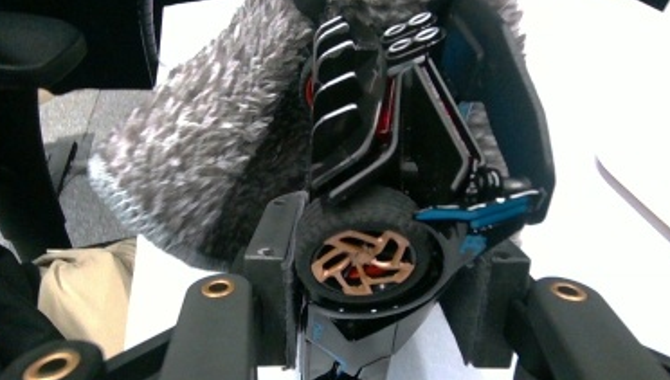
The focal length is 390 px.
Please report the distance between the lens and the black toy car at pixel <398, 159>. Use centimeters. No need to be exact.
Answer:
7cm.
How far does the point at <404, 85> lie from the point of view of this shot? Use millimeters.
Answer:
72mm.
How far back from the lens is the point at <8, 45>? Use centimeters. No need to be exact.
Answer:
30cm.
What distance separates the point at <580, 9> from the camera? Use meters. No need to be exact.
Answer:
0.45m.
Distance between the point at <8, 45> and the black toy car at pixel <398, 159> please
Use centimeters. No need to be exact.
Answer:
37cm.
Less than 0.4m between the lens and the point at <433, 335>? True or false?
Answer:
True.
